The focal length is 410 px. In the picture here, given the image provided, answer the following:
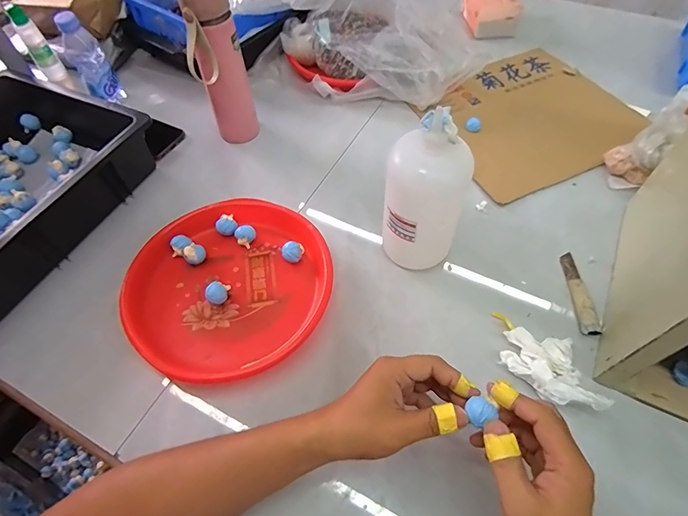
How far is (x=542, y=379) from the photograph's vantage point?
0.428 metres

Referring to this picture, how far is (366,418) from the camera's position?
346 mm

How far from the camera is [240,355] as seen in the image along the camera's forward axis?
485 mm

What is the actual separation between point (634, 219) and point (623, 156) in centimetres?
11.3

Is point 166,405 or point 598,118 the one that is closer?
point 166,405

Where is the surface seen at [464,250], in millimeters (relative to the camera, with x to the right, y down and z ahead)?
(165, -10, 559)

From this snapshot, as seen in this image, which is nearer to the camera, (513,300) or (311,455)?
(311,455)

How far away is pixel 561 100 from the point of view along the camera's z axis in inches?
28.27

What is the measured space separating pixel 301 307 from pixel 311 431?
18.2 cm

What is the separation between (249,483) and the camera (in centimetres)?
35.8

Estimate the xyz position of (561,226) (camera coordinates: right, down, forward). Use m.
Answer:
(0.306, -0.045, 0.572)

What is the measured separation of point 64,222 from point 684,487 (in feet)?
2.494

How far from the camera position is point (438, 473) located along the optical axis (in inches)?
16.14

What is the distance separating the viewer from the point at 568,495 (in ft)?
0.962

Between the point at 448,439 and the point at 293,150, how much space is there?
1.643 ft

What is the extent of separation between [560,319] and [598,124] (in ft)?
1.257

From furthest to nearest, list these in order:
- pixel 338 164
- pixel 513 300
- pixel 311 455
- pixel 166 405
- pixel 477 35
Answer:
pixel 477 35, pixel 338 164, pixel 513 300, pixel 166 405, pixel 311 455

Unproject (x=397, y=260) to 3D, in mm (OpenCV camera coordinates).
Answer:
(67, 4, 515)

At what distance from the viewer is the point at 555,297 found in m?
0.515

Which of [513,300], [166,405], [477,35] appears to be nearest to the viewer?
[166,405]

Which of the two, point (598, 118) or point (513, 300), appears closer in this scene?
point (513, 300)

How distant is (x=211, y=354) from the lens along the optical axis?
19.24 inches

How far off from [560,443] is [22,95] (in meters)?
0.861
